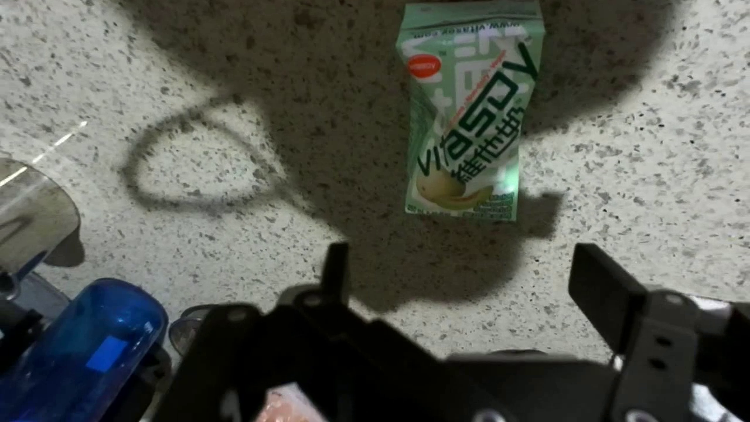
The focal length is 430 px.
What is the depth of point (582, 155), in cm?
25.1
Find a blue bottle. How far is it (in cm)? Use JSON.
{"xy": [61, 385], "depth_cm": 37.1}
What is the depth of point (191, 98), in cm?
27.7
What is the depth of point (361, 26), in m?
0.229
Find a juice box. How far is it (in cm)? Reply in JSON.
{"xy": [470, 43], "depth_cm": 17.5}
